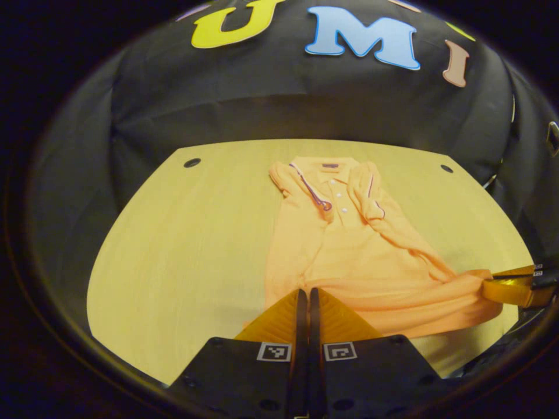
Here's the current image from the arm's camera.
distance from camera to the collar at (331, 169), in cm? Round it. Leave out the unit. 45
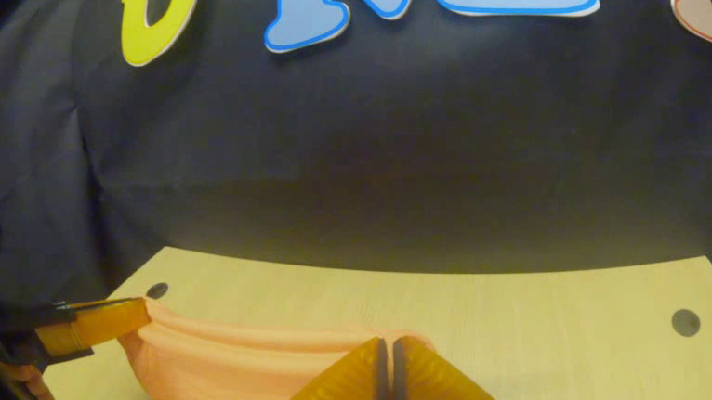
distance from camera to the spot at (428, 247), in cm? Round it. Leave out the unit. 38
